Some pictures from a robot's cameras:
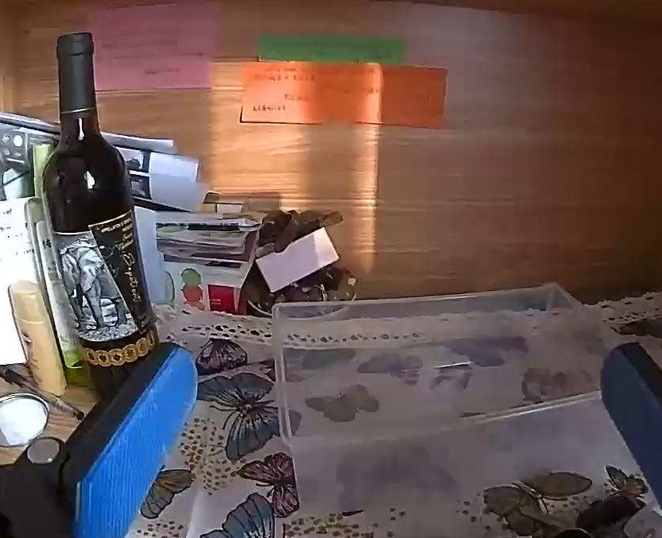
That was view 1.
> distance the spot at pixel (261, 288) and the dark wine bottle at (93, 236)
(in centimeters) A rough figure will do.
18 centimetres
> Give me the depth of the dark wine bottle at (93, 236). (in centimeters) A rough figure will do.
31 centimetres
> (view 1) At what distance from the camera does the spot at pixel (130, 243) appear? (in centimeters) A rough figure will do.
33 centimetres
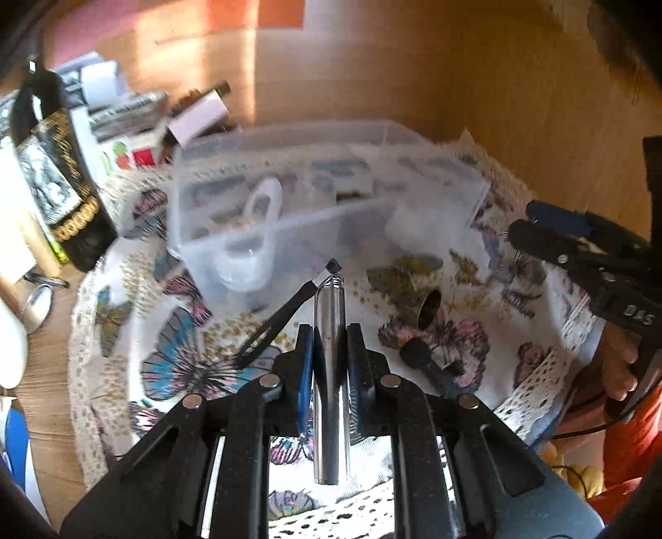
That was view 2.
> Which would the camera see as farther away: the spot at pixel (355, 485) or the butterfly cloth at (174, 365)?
the butterfly cloth at (174, 365)
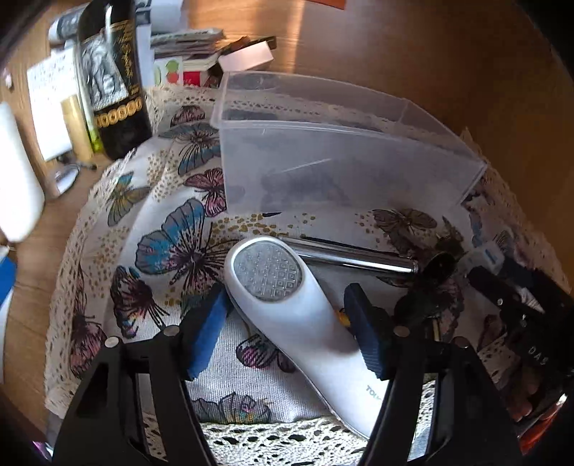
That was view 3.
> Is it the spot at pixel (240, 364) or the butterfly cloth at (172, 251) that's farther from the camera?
the butterfly cloth at (172, 251)
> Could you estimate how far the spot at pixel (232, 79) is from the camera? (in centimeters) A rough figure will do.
20 centimetres
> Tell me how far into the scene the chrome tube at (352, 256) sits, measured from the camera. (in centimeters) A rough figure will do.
14 centimetres
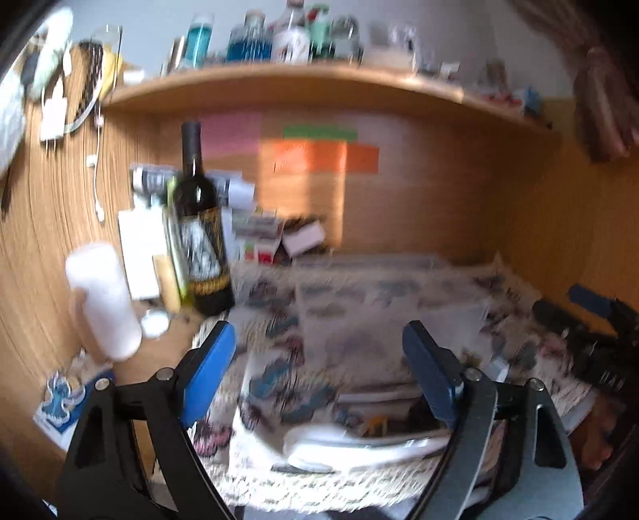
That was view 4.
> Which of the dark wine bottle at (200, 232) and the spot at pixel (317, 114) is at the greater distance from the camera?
the spot at pixel (317, 114)
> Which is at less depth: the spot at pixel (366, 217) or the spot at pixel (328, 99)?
the spot at pixel (328, 99)
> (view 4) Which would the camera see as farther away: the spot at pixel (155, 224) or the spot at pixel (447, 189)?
the spot at pixel (447, 189)
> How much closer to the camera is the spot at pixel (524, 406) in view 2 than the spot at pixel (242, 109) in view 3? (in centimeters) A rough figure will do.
13 centimetres
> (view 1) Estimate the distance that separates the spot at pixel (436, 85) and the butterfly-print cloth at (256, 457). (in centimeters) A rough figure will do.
38 centimetres
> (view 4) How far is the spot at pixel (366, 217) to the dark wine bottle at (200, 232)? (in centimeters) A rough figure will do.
33 centimetres
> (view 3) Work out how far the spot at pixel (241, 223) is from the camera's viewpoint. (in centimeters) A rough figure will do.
15 centimetres
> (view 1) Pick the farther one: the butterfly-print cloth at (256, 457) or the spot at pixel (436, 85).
the spot at pixel (436, 85)
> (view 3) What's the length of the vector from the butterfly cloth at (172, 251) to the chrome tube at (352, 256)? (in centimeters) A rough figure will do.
12 centimetres
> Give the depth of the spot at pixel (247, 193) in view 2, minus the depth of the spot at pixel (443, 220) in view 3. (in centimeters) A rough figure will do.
7 centimetres
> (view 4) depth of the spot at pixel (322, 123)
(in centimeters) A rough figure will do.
42 centimetres
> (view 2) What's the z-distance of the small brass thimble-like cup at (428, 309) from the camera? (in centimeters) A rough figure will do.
18 centimetres
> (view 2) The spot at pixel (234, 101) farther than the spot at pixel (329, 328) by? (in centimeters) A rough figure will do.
17 centimetres
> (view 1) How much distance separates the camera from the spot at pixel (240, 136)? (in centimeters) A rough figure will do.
47 centimetres
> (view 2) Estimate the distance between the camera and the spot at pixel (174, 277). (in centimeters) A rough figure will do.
18 centimetres
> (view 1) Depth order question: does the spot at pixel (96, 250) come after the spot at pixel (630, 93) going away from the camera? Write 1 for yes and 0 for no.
0
